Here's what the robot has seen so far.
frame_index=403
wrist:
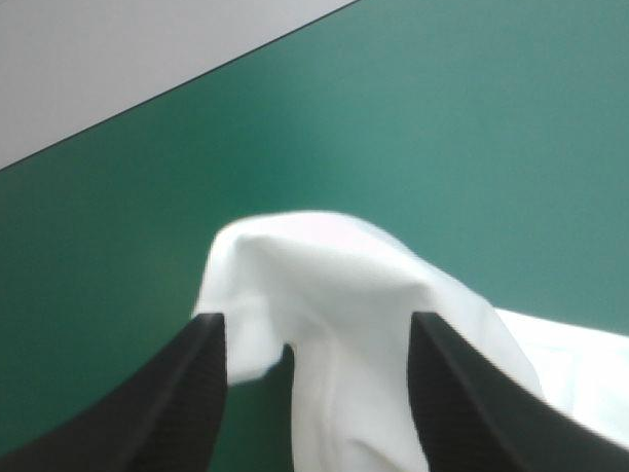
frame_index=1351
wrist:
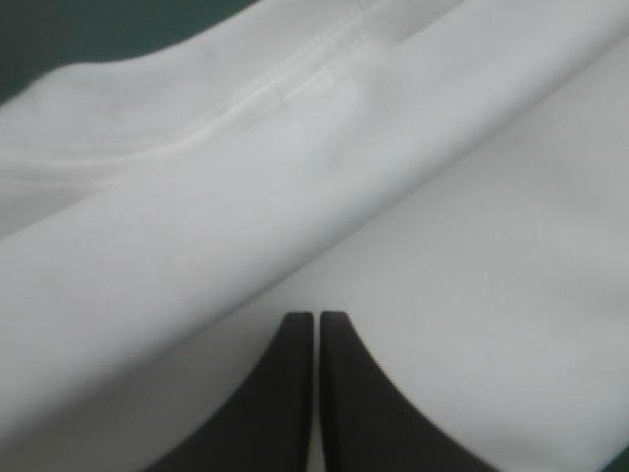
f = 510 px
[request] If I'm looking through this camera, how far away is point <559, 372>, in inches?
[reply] around 5.9 inches
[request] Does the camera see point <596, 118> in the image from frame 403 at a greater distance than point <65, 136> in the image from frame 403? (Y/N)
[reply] N
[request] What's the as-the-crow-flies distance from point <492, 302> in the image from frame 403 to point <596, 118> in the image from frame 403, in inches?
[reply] around 4.3 inches
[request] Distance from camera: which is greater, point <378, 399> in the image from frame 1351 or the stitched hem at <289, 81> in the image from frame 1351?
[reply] the stitched hem at <289, 81> in the image from frame 1351
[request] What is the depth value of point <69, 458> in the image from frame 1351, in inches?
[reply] around 4.7 inches
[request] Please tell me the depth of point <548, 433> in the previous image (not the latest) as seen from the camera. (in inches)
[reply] around 2.8 inches
